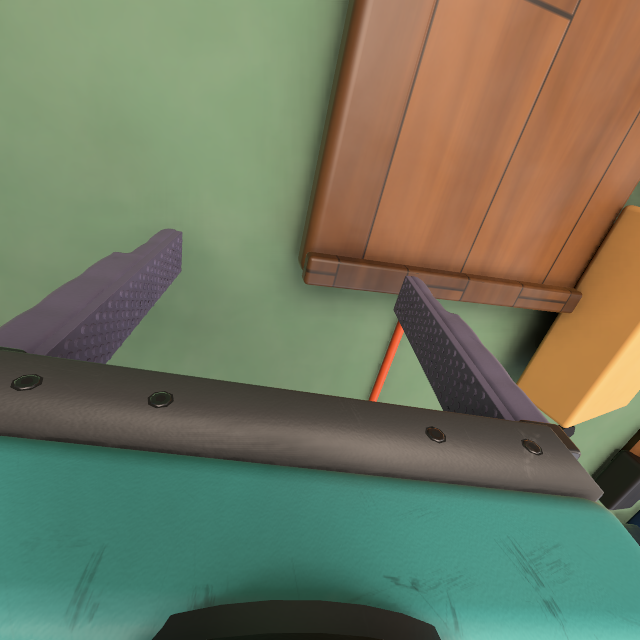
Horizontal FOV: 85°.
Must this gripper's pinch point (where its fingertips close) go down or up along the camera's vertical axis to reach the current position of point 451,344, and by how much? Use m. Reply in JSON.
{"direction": "down", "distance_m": 0.038}

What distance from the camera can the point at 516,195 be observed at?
23.9 cm

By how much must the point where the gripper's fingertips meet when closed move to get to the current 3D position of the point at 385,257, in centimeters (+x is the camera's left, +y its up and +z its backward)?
(-6.0, 1.6, -3.5)

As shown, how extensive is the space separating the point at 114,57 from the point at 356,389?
0.951ft

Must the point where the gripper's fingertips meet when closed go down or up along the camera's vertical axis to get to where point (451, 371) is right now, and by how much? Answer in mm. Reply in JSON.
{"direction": "down", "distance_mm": 48}

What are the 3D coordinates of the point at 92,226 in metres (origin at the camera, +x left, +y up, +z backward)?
(0.139, 0.057, -0.214)

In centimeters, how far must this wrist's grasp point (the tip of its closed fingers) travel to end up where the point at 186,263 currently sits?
8.3

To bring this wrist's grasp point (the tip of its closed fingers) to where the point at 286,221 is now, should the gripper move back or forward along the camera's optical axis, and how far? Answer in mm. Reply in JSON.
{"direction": "forward", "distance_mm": 33}

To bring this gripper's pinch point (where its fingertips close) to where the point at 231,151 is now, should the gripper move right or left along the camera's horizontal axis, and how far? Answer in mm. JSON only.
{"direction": "left", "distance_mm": 39}

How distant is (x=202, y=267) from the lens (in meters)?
0.242

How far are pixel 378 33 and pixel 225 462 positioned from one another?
209 millimetres

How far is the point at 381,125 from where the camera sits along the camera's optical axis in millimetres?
198

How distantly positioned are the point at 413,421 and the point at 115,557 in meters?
0.060

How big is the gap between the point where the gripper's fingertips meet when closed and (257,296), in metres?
0.066

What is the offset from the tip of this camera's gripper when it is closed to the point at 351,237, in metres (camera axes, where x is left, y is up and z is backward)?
(-0.035, 0.026, -0.022)

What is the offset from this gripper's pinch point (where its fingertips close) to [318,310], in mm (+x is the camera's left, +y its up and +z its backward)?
(-13, -20, -75)

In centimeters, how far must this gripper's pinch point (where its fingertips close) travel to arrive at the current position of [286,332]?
8.8

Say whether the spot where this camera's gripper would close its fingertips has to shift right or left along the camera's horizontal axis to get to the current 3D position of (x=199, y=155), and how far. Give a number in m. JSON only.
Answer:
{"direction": "left", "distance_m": 0.057}

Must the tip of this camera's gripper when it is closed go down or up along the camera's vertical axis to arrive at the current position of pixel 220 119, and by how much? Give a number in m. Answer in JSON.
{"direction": "up", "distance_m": 0.087}

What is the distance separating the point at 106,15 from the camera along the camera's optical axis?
16.9 centimetres
